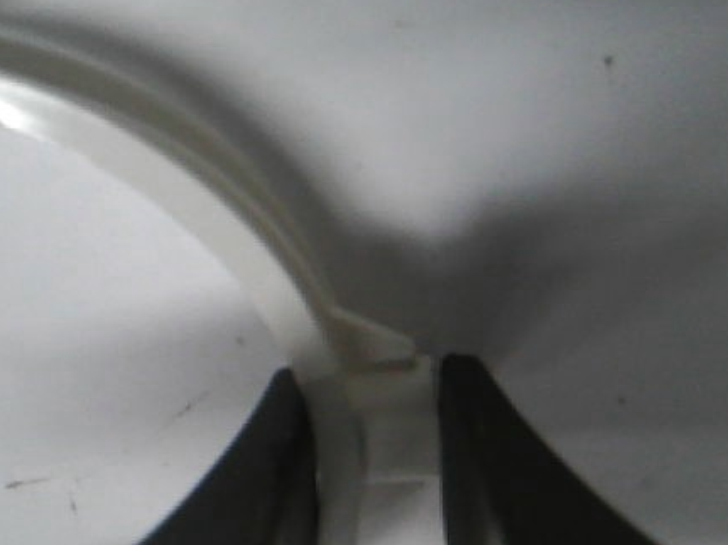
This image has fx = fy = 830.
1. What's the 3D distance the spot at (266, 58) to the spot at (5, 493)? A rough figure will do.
roughly 9 centimeters
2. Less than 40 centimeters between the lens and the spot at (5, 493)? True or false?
true
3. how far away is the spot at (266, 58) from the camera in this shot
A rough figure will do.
roughly 12 centimeters
